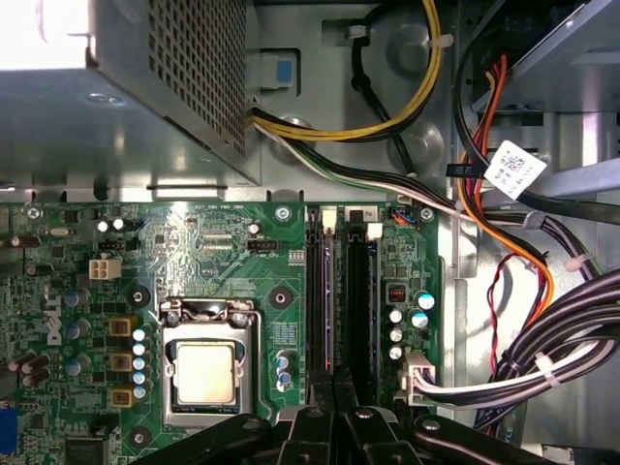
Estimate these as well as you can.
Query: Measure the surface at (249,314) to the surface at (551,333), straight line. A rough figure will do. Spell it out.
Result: thirteen centimetres
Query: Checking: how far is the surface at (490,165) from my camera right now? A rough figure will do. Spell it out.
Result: twelve centimetres
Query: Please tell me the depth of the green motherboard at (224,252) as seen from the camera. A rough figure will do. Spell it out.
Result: twenty centimetres
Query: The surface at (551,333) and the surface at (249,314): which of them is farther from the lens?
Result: the surface at (249,314)
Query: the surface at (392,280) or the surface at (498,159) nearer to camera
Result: the surface at (498,159)
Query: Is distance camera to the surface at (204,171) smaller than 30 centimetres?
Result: yes
